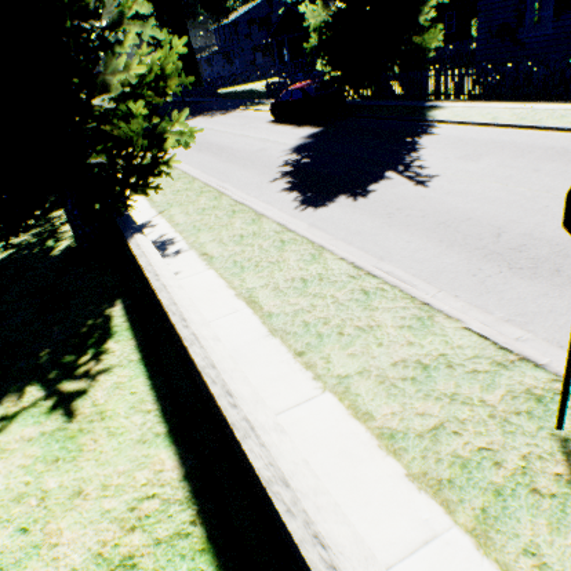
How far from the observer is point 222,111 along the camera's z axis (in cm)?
3379

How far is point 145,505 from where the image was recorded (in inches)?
156

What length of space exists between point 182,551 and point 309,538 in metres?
1.46

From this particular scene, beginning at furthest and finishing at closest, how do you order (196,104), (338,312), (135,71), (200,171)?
(196,104) → (200,171) → (135,71) → (338,312)

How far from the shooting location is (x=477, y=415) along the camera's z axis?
166 inches

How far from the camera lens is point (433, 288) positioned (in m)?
6.50

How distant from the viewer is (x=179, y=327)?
5063 mm

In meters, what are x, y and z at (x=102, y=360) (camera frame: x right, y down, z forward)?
(-2.60, 1.06, 6.12)

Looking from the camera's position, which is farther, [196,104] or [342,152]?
[196,104]

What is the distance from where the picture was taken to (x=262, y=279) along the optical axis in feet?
24.1

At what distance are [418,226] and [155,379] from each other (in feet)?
18.4

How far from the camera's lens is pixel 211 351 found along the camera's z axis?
4.46m

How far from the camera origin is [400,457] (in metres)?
3.93

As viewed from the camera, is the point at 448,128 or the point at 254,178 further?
the point at 448,128

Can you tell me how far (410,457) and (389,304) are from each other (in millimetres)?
2535

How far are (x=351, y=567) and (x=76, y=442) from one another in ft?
11.7

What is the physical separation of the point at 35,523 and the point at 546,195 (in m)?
9.67

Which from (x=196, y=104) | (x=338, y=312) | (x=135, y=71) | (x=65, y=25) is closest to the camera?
(x=338, y=312)

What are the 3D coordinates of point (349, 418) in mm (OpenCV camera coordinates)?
(621, 1310, 4413)

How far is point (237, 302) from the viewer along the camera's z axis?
679 cm

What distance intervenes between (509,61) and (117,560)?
24.4m

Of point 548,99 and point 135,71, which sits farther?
point 548,99

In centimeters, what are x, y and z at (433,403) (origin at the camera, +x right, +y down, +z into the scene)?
(144, 115, 442)
